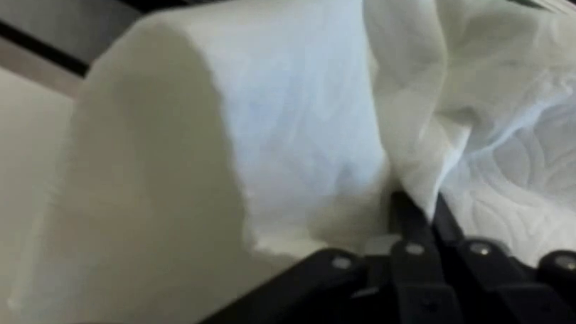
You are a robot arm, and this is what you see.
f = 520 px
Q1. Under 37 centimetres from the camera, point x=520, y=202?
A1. yes

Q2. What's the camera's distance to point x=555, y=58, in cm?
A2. 14.8 centimetres

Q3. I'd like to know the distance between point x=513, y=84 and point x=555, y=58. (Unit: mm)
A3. 14 millimetres

